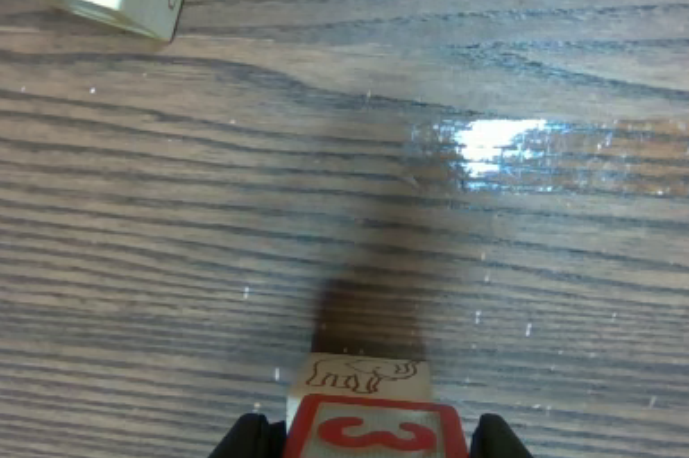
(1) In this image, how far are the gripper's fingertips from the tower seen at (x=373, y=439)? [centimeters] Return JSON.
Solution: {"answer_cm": 0.6}
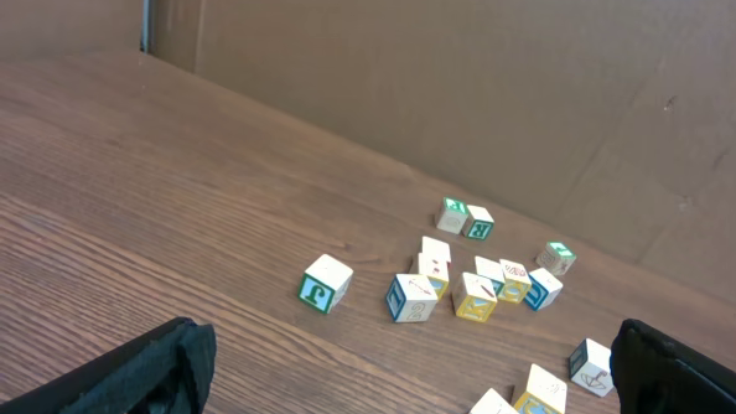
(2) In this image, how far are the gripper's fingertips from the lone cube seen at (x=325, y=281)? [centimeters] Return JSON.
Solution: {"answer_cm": 22.0}
